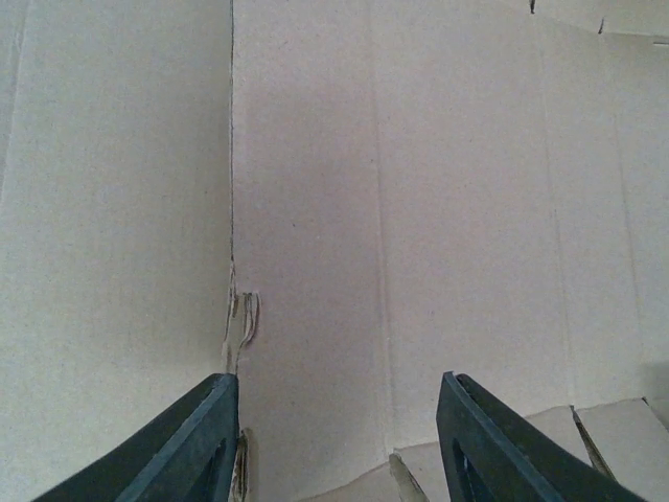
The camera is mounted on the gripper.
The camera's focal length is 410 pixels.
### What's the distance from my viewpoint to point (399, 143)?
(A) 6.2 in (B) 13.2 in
(A) 6.2 in

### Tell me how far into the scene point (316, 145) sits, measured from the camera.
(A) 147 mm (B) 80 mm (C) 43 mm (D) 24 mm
(A) 147 mm

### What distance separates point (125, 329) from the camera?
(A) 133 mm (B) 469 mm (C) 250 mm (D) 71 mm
(A) 133 mm

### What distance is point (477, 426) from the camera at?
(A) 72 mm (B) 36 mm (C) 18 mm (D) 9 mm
(A) 72 mm

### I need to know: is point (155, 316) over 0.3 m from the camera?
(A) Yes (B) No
(B) No

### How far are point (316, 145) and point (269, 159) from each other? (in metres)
0.018 m.

